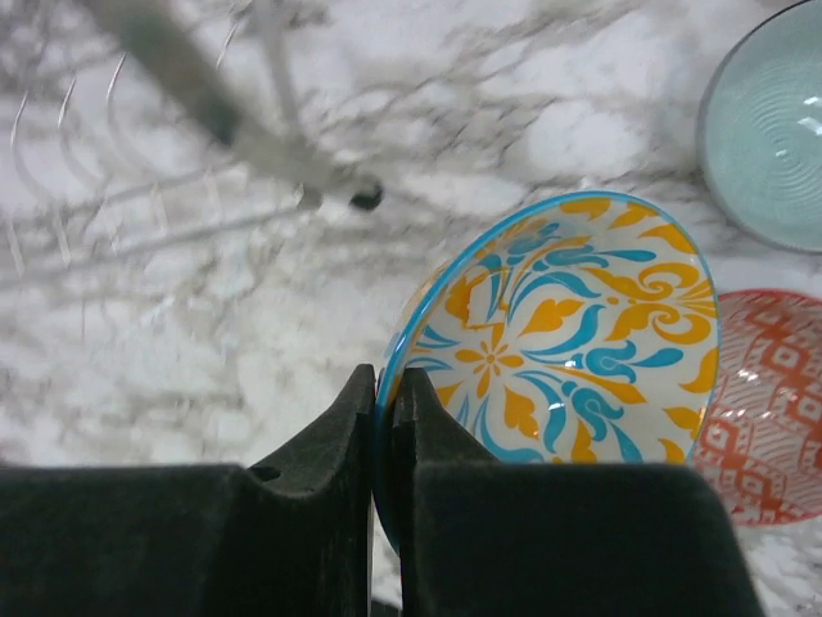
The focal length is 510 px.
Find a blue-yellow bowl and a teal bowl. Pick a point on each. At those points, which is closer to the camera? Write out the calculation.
Blue-yellow bowl: pixel (578, 323), depth ≈ 18.4 cm
Teal bowl: pixel (771, 143), depth ≈ 25.3 cm
Depths: 18.4 < 25.3
Closer: blue-yellow bowl
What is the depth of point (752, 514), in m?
0.253
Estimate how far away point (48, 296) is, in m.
0.387
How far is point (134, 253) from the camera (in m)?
0.368
